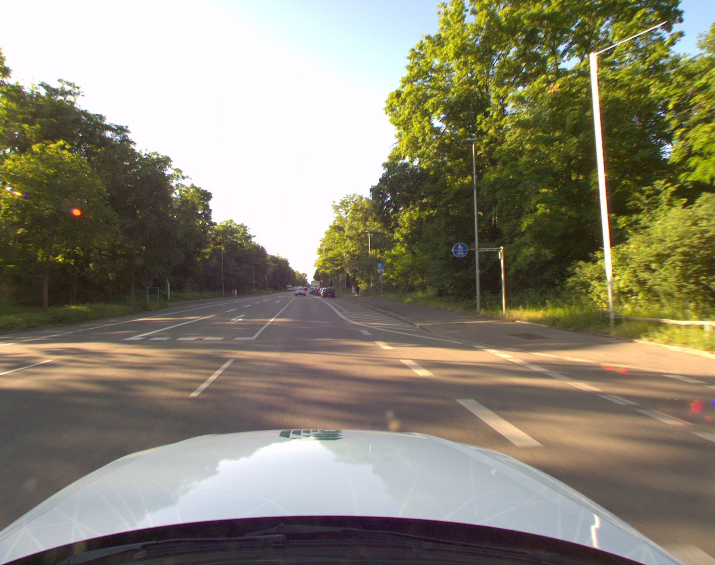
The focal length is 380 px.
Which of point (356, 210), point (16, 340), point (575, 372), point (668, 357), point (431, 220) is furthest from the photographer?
point (356, 210)

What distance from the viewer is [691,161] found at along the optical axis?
41.2ft

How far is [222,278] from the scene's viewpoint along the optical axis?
69379mm

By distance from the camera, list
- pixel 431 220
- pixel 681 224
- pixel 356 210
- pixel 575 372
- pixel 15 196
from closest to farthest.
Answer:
pixel 575 372
pixel 681 224
pixel 15 196
pixel 431 220
pixel 356 210

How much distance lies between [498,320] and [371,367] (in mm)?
10069

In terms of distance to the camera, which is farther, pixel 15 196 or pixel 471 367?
pixel 15 196

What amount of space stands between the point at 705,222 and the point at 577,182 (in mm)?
5866

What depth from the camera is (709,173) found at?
1265 cm

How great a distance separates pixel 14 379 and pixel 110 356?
2246mm

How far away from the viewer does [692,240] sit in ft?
41.8

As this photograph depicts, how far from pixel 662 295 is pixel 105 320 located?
24.7 meters

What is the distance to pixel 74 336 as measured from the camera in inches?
463

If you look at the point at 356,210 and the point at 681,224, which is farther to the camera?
the point at 356,210

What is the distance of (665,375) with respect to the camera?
23.4 feet

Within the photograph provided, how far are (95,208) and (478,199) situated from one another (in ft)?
66.0

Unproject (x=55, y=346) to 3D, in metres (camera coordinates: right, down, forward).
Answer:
(-8.37, 1.76, 9.42)

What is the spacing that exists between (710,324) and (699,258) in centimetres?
536

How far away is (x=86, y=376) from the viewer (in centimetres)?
608

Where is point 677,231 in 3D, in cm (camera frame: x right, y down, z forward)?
(957, -152, 1308)

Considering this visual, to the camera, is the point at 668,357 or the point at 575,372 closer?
the point at 575,372

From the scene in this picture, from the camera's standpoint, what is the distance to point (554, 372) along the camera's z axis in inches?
284

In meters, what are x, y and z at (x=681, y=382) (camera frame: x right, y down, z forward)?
(4.95, 1.54, 6.67)

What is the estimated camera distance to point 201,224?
61.7 meters
